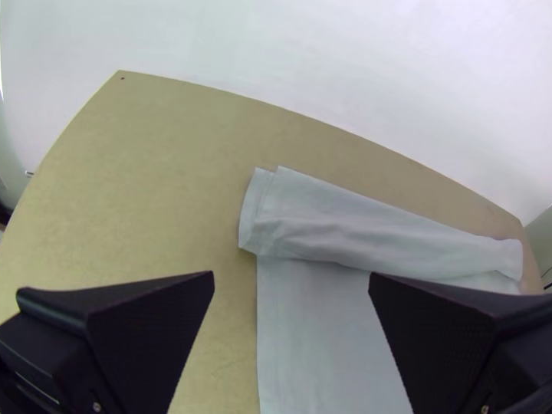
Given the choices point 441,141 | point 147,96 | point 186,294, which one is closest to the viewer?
point 186,294

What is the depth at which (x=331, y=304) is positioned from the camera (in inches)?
10.21

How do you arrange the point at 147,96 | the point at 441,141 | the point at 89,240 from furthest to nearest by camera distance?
the point at 441,141
the point at 147,96
the point at 89,240

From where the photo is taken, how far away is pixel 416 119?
44.8 cm

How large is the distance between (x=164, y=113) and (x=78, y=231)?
0.655 feet

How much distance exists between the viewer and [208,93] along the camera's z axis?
0.387 m

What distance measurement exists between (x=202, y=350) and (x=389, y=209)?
12.65 inches

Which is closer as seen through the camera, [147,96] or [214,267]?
[214,267]

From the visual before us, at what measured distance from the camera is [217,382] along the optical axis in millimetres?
182

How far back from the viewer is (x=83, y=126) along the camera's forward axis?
0.892 ft

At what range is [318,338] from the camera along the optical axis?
234 millimetres

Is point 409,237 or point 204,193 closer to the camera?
point 204,193

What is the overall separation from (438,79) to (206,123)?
15.96 inches

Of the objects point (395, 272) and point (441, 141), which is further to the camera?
point (441, 141)

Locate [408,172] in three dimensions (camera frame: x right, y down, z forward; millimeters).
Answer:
(253, -67, 463)

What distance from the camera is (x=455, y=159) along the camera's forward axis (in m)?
0.516

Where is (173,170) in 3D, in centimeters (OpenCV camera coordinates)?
(-11.7, -4.2, 28.6)

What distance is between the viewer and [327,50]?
0.359 metres

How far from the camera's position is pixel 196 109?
0.356m

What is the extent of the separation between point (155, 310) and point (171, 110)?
343 mm

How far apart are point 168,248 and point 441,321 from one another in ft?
0.761

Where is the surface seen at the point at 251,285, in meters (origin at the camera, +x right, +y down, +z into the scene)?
(-0.024, 0.075, 0.244)

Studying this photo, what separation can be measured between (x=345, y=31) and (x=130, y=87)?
0.341 metres
